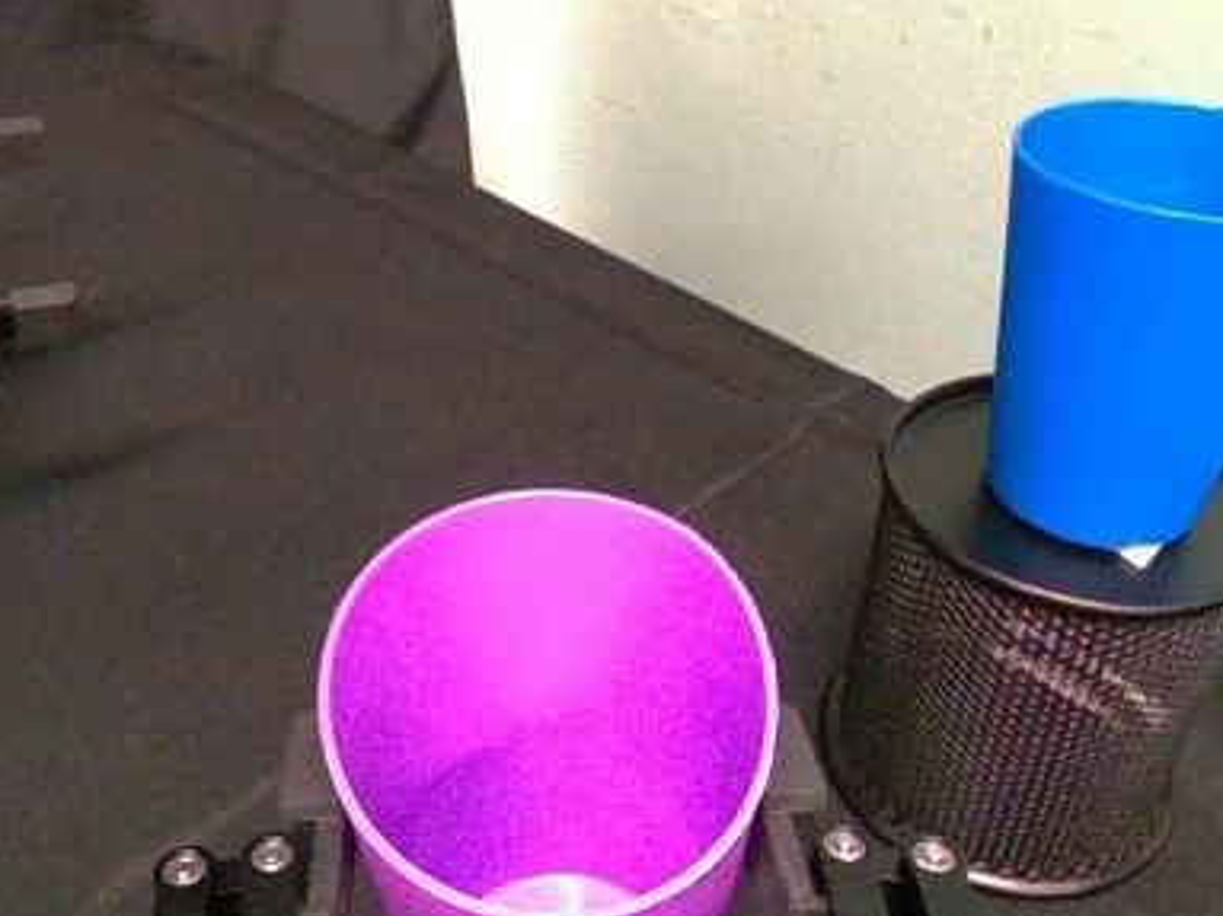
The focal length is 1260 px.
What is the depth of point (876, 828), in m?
0.318
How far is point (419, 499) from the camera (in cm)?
44.0
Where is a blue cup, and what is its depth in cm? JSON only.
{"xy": [1176, 231], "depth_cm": 22.1}
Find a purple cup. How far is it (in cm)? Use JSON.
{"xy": [544, 703], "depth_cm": 17.7}
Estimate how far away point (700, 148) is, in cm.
90.4
